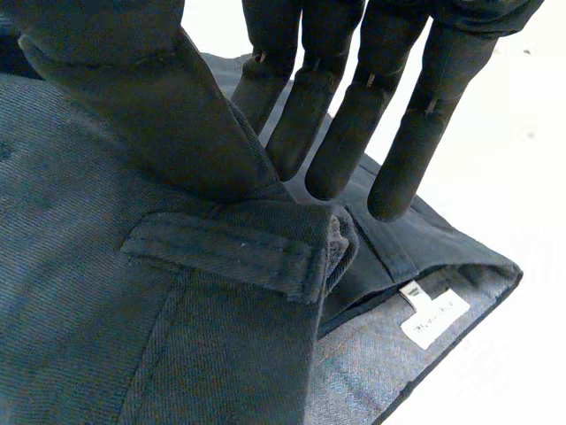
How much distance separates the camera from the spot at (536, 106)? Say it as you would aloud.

Forty-nine centimetres.

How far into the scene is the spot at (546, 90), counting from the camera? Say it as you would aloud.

Forty-eight centimetres.

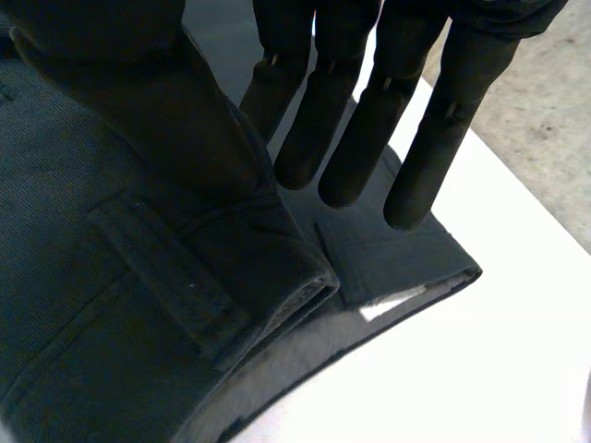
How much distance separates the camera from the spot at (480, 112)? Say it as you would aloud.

Fifty-nine centimetres.

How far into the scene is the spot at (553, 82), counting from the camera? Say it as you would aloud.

Fifty-one centimetres.

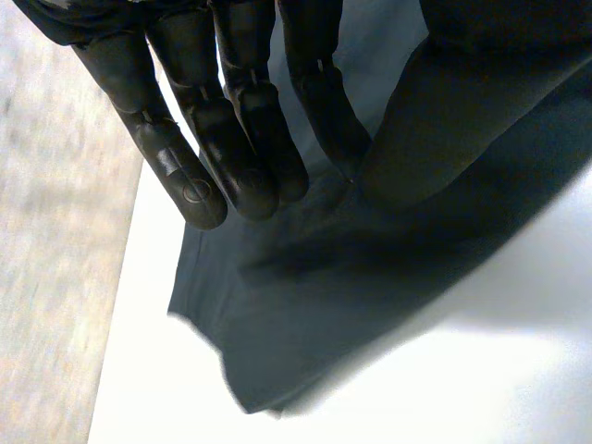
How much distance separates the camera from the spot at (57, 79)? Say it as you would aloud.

Forty-eight centimetres.

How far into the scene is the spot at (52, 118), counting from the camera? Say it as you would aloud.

Forty-six centimetres.

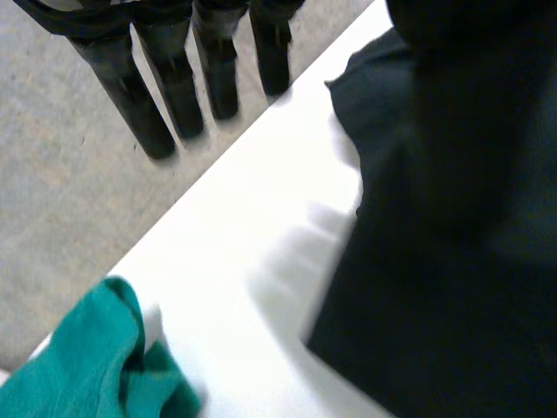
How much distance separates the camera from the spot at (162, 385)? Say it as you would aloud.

Eighteen centimetres.

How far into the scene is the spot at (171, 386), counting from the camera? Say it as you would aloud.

Nineteen centimetres.

